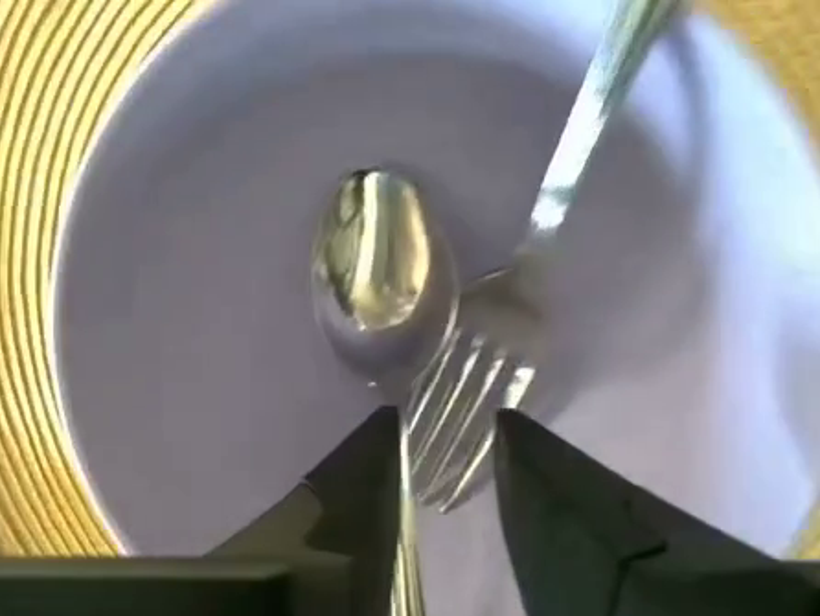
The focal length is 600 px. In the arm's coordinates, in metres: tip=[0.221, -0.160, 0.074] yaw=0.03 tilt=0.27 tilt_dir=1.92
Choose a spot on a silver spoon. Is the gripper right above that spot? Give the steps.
Silver spoon: at (381, 276)
Where the gripper would land: (456, 393)
Offset right in the image ≈ -0.019 m
Offset up in the image ≈ 0.031 m
Image right, in the arm's axes = (cos(yaw), sin(yaw)) = (cos(0.03), sin(0.03)) = (1.000, 0.030)
Image up, in the arm's axes = (-sin(yaw), cos(yaw)) = (-0.030, 1.000)
Move = offset right * image right + offset up * image up = -0.019 * (1.000, 0.030) + 0.031 * (-0.030, 1.000) = (-0.020, 0.030) m
Goal = tip + move = (0.221, -0.160) + (-0.020, 0.030) = (0.201, -0.130) m
Length of the move = sqrt((-0.020)^2 + 0.030^2) = 0.036 m
Lined up (within 0.02 m)? 0.036 >= 0.02, so no
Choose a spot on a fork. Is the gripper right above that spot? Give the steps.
Fork: at (546, 203)
Where the gripper would land: (456, 393)
Offset right in the image ≈ 0.022 m
Offset up in the image ≈ 0.048 m
Image right, in the arm's axes = (cos(yaw), sin(yaw)) = (cos(0.03), sin(0.03)) = (1.000, 0.030)
Image up, in the arm's axes = (-sin(yaw), cos(yaw)) = (-0.030, 1.000)
Move = offset right * image right + offset up * image up = 0.022 * (1.000, 0.030) + 0.048 * (-0.030, 1.000) = (0.021, 0.049) m
Goal = tip + move = (0.221, -0.160) + (0.021, 0.049) = (0.242, -0.111) m
Length of the move = sqrt(0.021^2 + 0.049^2) = 0.053 m
Lined up (within 0.02 m)? 0.053 >= 0.02, so no
